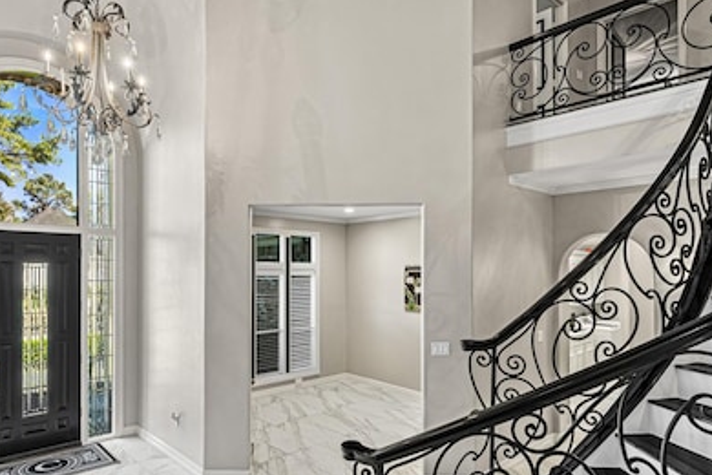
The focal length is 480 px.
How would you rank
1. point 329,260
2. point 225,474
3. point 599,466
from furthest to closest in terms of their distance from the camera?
point 329,260 > point 225,474 > point 599,466

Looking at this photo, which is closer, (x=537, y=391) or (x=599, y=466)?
(x=537, y=391)

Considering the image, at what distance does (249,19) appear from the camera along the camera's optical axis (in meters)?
4.25

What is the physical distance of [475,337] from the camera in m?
4.13

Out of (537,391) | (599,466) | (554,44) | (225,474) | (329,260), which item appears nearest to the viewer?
(537,391)

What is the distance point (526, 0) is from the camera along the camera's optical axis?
5105mm

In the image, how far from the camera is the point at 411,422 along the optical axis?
18.9 feet

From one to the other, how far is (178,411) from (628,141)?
4.54 metres

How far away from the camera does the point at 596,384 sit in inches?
60.0

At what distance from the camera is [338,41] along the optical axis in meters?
4.30

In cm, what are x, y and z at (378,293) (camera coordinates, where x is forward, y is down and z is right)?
(793, 96, 35)

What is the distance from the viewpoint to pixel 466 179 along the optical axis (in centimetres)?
418

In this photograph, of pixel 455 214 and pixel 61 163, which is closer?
pixel 455 214

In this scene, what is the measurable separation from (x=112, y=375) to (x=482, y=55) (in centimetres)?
496

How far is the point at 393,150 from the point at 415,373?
4.19 metres

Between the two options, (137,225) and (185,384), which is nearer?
(185,384)

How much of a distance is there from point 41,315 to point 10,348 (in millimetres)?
413

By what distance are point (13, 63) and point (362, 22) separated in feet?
11.2

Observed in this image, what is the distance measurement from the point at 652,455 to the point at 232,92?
386 centimetres

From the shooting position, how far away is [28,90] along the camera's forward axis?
4.77 m

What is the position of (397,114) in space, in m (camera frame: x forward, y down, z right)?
(4.26, -1.04, 0.34)

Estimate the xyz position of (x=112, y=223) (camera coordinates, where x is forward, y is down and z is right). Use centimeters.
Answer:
(517, -14, -272)

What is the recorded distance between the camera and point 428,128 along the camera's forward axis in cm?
425
